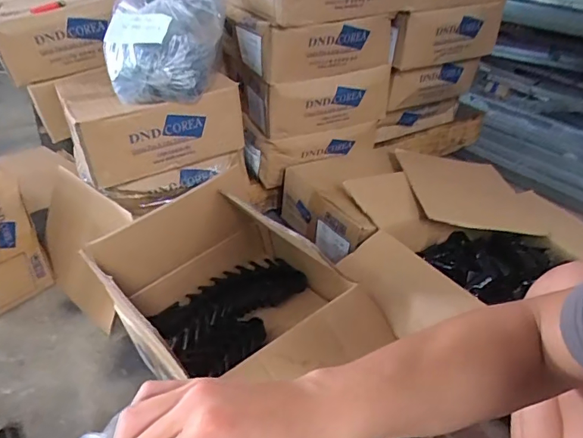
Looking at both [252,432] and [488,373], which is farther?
[488,373]

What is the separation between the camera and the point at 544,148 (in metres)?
1.681

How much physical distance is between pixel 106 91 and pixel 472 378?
0.900 meters

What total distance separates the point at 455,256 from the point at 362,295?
28.1cm

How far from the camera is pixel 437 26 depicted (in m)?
1.061

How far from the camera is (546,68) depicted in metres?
2.135

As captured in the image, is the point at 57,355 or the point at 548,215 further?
the point at 548,215

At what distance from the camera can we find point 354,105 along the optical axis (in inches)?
42.47

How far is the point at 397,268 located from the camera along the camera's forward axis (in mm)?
831

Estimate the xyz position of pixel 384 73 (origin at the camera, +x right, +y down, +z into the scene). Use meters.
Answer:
(0.215, -0.336, 1.095)

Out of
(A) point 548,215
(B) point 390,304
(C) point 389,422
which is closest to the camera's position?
(C) point 389,422

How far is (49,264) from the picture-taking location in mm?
1049

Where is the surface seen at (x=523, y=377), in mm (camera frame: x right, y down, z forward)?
(182, 124, 379)

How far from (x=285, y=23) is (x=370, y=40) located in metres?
0.181

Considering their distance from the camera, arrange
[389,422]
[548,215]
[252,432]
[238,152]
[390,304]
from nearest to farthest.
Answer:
[252,432]
[389,422]
[390,304]
[238,152]
[548,215]

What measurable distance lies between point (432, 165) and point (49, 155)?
113.6 centimetres

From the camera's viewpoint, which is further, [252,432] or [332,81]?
[332,81]

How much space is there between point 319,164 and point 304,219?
0.170m

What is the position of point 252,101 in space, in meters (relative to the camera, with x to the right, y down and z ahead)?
(-0.096, -0.289, 1.152)

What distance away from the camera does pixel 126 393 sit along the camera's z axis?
0.847 m

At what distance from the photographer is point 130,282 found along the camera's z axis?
2.846 ft

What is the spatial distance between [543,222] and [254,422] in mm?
1427

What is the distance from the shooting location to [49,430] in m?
0.791
